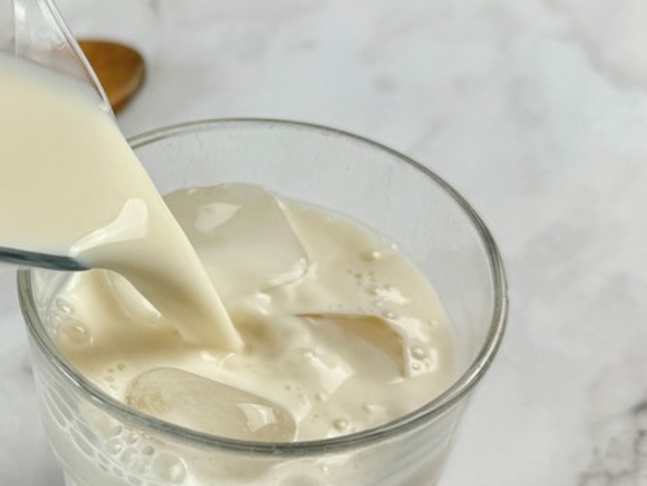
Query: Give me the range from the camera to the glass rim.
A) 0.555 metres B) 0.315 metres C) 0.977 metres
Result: B
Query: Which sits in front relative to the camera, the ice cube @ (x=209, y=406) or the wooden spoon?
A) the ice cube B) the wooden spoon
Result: A
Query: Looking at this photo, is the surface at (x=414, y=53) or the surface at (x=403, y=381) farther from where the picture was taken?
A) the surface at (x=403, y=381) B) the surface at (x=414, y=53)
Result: B
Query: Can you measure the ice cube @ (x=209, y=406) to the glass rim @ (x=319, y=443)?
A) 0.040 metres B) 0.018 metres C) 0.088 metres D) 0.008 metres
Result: A
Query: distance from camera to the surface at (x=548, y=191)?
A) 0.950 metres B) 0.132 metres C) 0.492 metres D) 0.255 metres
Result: C
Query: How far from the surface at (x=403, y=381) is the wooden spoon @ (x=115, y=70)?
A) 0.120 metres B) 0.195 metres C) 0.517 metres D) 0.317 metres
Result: B
